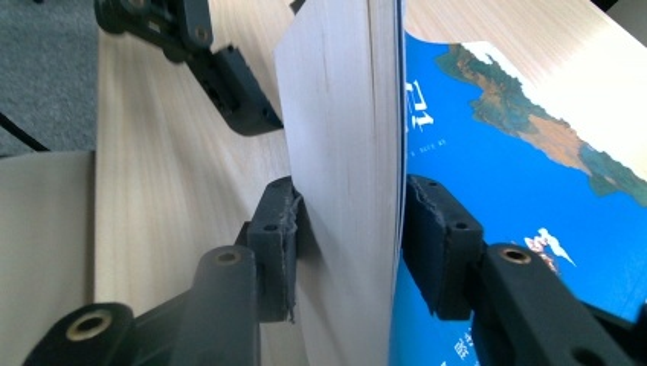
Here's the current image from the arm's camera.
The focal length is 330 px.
Could you estimate how far the blue book cover at (490,200) is from the camera? [centimeters] Answer in JSON.
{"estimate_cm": 21.8}
Estimate how far the blue book cover at (490,200) lies from point (252,278) in the physical scene. [centimeters] Answer in JSON.
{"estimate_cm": 20.0}
Would you say point (408,316) is behind point (313,51), depth-wise, from the camera's view? Answer in JSON.
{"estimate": true}
Quick one: depth of point (386,250)? [centimeters] Answer in JSON.
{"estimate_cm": 8.3}
